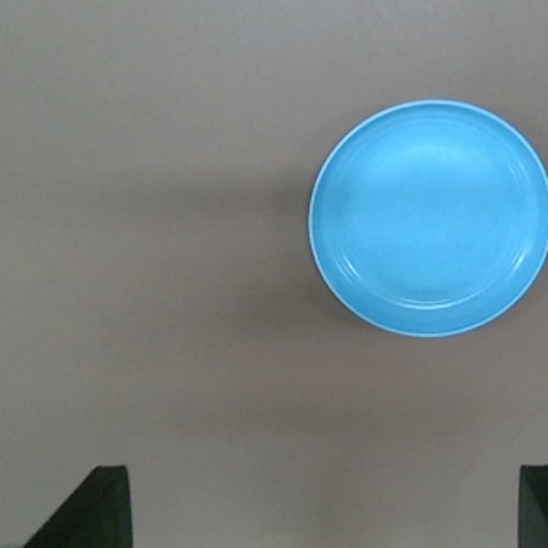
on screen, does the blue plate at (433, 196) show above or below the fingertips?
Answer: above
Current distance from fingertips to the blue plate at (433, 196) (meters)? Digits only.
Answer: 0.398
